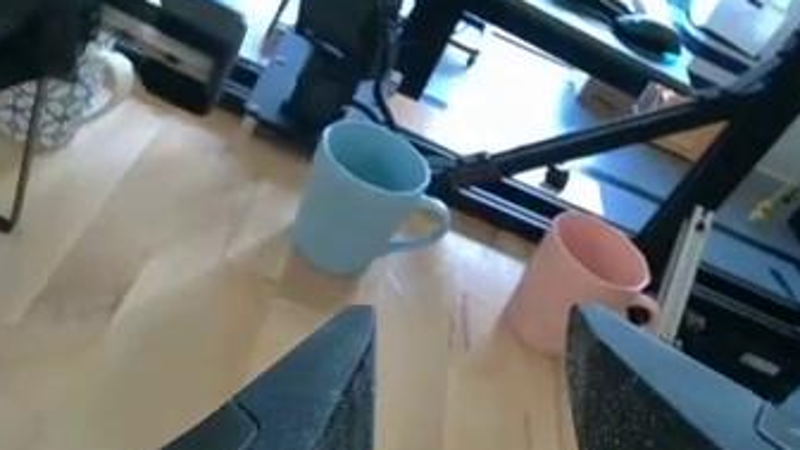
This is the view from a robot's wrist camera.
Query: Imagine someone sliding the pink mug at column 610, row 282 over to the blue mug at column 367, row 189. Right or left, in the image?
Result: Left
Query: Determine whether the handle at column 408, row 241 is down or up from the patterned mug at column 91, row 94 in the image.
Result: Down
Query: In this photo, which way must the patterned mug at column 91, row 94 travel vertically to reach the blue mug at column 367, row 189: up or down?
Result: Down
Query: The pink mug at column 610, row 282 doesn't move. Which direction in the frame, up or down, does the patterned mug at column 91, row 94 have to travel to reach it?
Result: Down
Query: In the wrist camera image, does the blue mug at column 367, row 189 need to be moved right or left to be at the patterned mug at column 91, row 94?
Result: Left
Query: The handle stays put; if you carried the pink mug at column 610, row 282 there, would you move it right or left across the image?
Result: Left
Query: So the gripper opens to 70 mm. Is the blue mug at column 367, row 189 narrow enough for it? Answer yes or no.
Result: No
